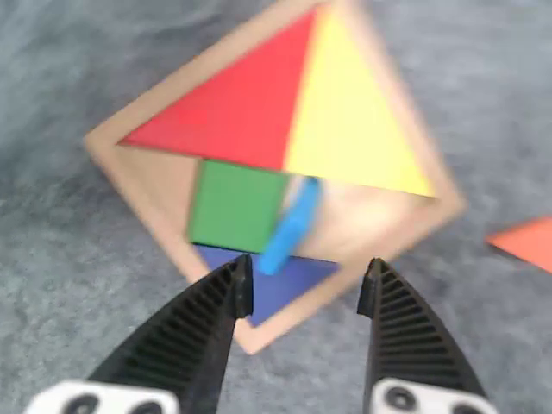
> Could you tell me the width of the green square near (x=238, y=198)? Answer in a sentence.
For the green square near (x=238, y=198), the width is 4 cm.
